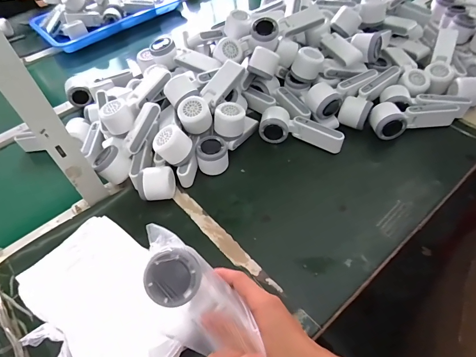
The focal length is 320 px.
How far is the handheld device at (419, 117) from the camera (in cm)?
65.2
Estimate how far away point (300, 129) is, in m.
0.629
